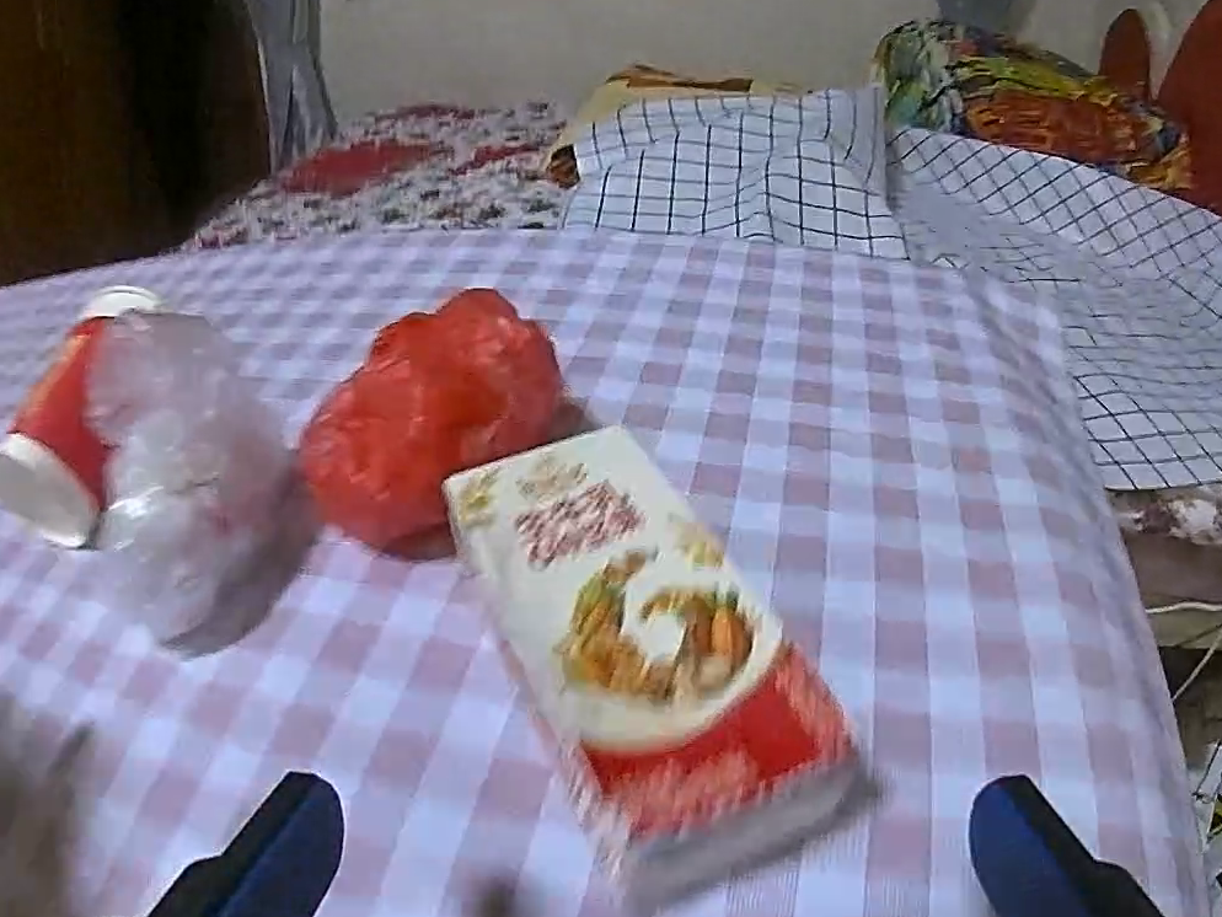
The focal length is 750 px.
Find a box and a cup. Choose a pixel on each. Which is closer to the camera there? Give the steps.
Box: pixel (658, 639), depth ≈ 14.8 cm
Cup: pixel (55, 443), depth ≈ 18.6 cm
Compare the depths: 14.8 < 18.6
Closer: box
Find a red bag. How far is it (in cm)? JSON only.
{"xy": [435, 429], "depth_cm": 18.7}
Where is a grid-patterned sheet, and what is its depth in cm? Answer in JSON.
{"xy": [1075, 257], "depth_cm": 98.2}
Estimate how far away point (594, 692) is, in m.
0.141
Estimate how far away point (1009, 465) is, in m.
0.239
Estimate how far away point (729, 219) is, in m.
0.852
